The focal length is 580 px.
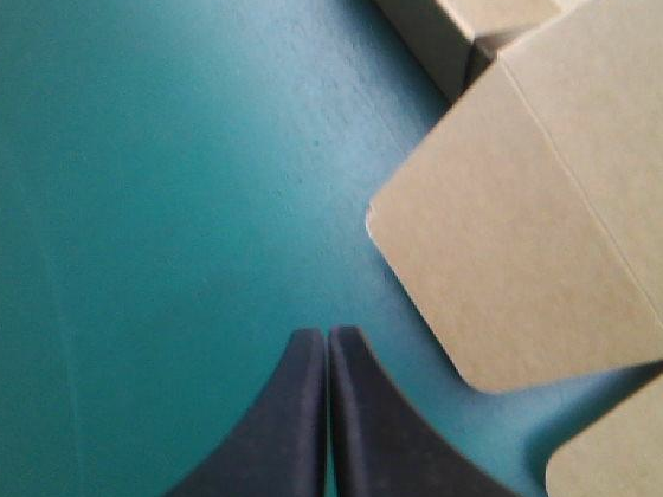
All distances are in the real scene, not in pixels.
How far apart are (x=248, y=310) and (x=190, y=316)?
38 mm

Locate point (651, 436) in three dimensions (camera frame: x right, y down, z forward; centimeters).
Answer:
(16.4, 9.6, 31.3)

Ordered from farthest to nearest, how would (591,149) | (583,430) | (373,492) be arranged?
(583,430) → (591,149) → (373,492)

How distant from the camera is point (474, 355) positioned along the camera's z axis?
0.312m

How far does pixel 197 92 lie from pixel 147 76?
40 millimetres

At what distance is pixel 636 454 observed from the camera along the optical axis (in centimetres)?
31.4

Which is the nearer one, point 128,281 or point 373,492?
point 373,492

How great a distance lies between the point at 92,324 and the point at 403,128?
0.769ft

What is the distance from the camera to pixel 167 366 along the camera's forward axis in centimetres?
36.5

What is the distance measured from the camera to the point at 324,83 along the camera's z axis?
0.383m

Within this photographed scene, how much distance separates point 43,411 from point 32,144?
0.181 metres

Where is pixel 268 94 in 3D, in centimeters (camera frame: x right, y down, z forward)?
(-4.3, -10.4, 38.9)

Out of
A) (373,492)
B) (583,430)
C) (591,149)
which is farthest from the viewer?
(583,430)

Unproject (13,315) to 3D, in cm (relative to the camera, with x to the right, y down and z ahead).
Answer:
(-20.9, 4.4, 38.7)

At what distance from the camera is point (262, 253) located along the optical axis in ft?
1.209

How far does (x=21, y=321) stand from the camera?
0.385m

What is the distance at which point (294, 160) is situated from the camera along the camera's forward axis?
0.377 m

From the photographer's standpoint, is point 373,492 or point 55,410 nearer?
point 373,492

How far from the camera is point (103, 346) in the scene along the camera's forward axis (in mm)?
373

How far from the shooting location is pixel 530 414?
1.079ft

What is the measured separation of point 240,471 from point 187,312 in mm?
309

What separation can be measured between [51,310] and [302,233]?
17.2 cm

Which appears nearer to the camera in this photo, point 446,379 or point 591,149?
point 591,149
